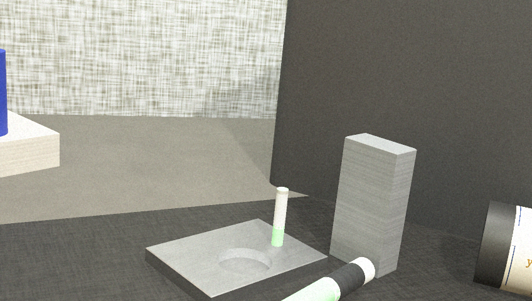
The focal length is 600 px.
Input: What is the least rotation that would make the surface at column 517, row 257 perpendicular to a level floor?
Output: 11 deg
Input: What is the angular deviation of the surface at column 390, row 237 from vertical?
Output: 0 deg
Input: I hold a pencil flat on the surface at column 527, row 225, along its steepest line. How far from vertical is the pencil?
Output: 57 deg
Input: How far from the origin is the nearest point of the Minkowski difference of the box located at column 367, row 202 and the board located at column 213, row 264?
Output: 1.5 cm
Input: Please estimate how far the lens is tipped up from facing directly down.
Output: 73 deg
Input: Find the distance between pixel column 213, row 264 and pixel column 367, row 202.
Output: 9.6 cm
